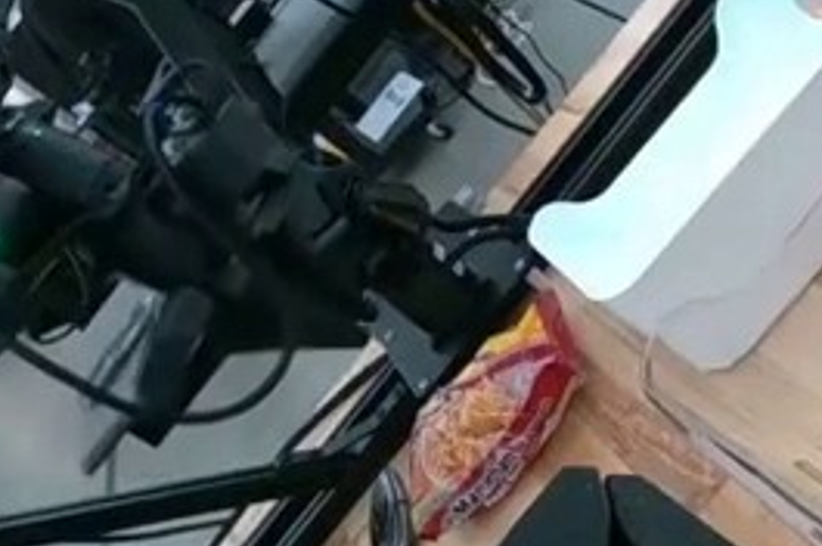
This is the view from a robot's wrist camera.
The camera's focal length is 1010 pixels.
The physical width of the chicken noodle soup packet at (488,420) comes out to 6.5 cm.
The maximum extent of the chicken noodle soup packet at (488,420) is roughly 13.6 cm.
